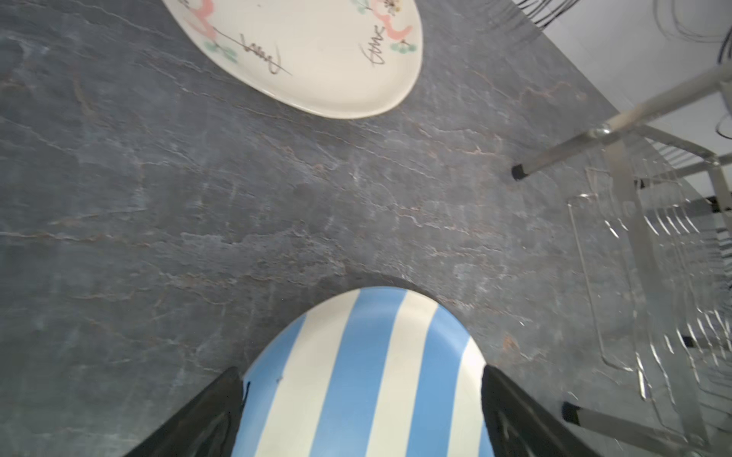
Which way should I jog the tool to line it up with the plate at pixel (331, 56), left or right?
That's left.
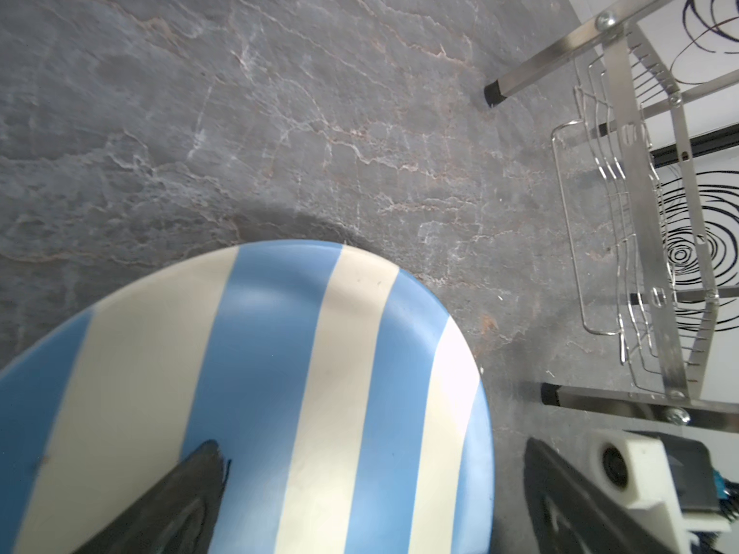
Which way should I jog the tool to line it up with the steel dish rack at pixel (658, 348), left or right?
That's right.
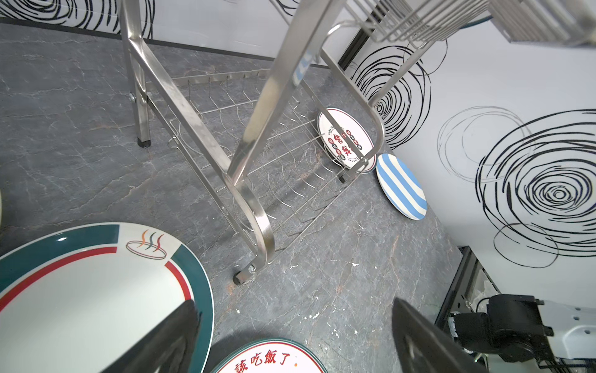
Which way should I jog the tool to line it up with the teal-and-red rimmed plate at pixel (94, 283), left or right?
That's left.
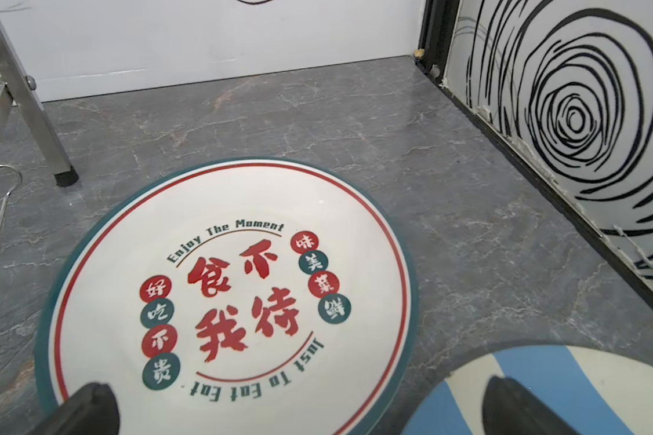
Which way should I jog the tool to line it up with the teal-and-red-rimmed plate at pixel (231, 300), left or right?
That's left.
